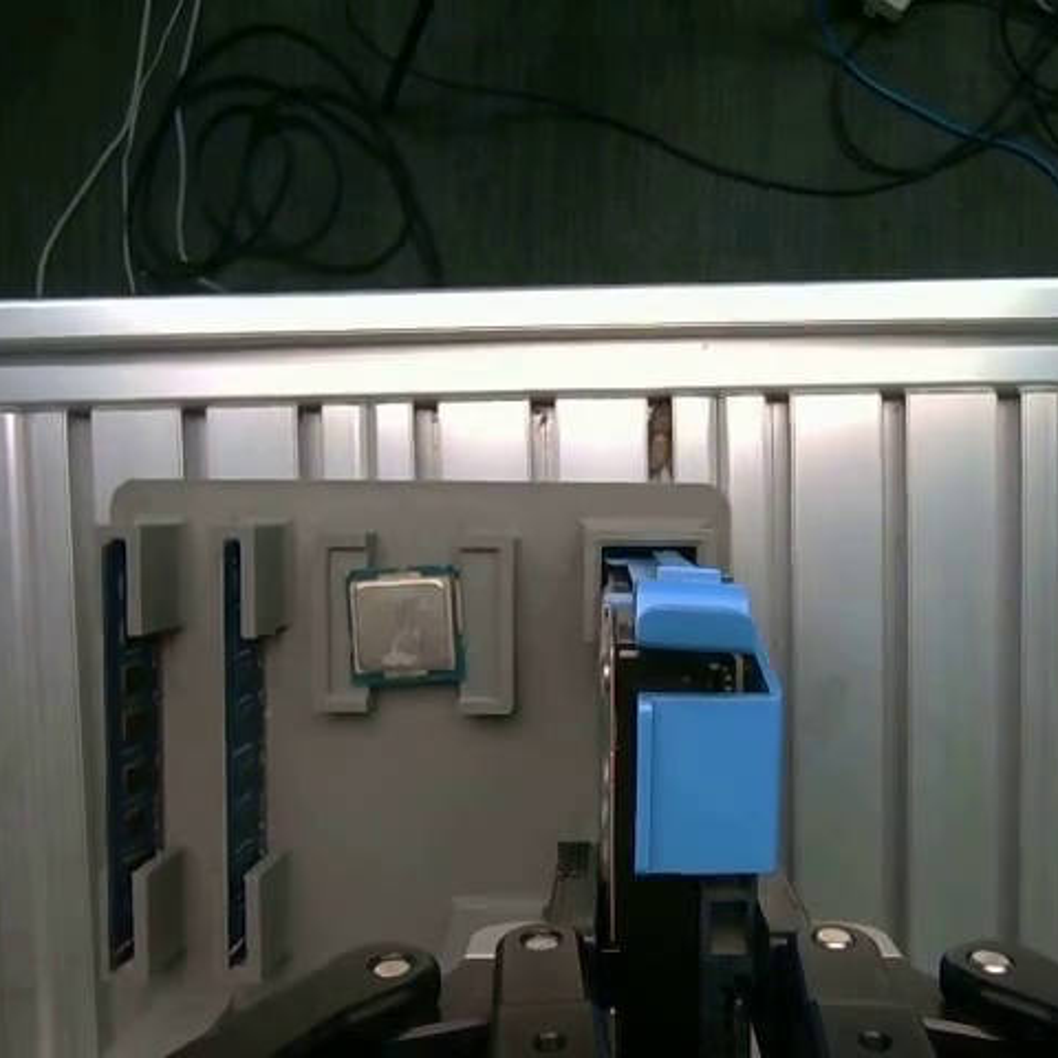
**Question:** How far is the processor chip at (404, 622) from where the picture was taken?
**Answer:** Approximately 28 cm.

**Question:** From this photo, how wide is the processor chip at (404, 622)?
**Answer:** Approximately 3 cm.

